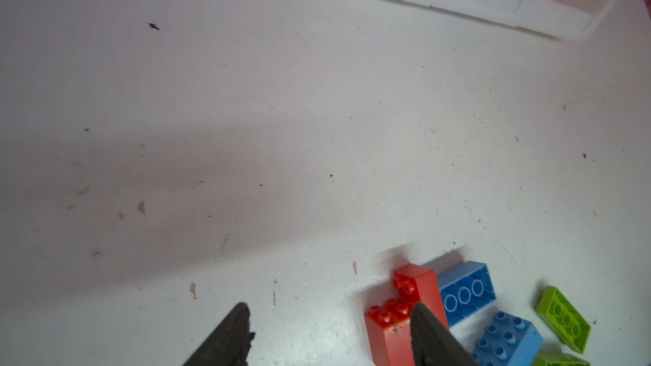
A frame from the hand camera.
Question: depth from camera for the red brick @ (391, 340)
[cm] A rough figure will do. Answer in a sentence.
Answer: The distance between the lens and the red brick @ (391, 340) is 18 cm.

Question: What planar nudge makes the fingers point straight at the red brick @ (391, 340) in cm? A rough figure will do. Answer in a sentence.
Answer: The in-plane displacement between the gripper axis and the red brick @ (391, 340) amounts to 5 cm to the right and 9 cm down.

